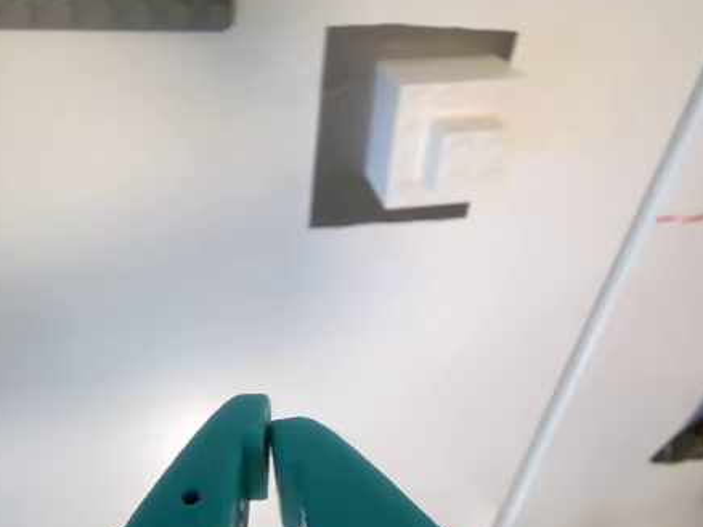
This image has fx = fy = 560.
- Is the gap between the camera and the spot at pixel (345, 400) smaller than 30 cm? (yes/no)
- Yes
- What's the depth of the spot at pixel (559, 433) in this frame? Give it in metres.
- The depth is 0.252 m.
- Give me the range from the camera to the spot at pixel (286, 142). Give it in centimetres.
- About 13.9 cm.
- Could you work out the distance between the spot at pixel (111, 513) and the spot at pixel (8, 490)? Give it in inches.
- Roughly 1.5 in.
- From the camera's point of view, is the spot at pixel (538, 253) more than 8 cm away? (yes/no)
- Yes
